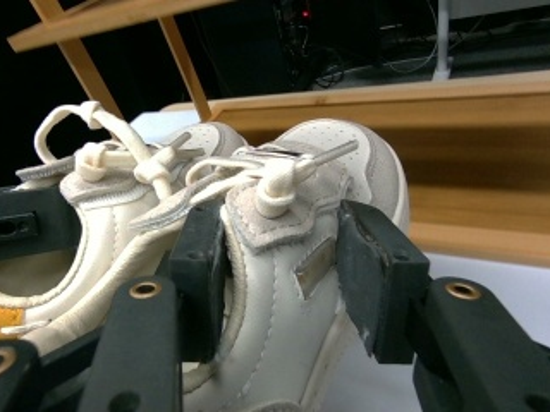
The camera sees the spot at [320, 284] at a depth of 9.6 centimeters.
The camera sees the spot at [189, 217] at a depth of 8.9 centimeters.
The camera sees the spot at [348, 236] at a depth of 9.3 centimeters.
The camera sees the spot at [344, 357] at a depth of 22.2 centimeters.
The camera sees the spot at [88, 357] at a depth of 6.4 centimeters.
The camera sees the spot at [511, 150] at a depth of 31.4 centimeters.
